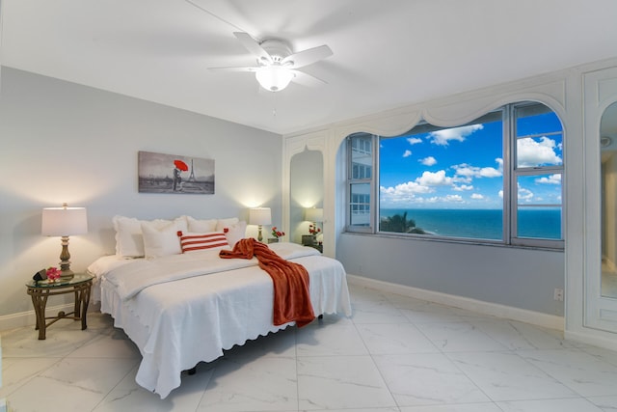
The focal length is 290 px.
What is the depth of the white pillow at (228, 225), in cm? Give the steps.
Edges: (216, 224), (239, 221)
Real size ≈ 31.3 cm
Apparent size = √((239 - 216)² + (224 - 221)²) = 23 px
Depth = focal length × real size / apparent size = 290 × 31.3 / 23 = 394.7 cm
